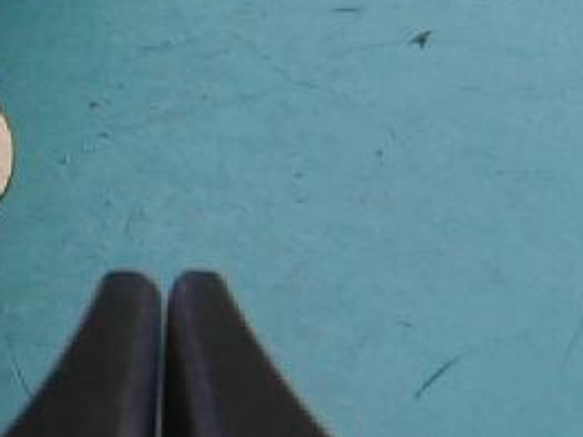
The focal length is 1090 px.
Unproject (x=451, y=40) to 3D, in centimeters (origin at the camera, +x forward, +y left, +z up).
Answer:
(26.5, -3.8, 4.3)

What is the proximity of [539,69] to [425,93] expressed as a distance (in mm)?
28

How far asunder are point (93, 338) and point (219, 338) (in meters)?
0.012

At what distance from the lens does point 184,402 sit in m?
0.095

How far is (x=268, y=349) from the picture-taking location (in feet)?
0.775

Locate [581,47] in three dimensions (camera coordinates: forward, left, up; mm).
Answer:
(268, -68, 41)

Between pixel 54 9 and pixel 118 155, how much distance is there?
0.042 m

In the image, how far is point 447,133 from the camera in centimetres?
25.7

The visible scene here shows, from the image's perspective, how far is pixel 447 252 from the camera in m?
0.247

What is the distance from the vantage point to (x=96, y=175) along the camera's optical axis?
24.4 cm

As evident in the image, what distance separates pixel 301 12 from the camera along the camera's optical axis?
0.864ft

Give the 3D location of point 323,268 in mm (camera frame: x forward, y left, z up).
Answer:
(243, -7, -11)

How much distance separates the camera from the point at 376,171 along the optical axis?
0.826 feet

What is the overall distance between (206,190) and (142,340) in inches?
5.71

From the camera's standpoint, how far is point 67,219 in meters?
0.240

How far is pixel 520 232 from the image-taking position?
25.1cm

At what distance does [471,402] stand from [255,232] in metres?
0.055

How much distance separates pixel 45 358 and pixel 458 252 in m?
0.092
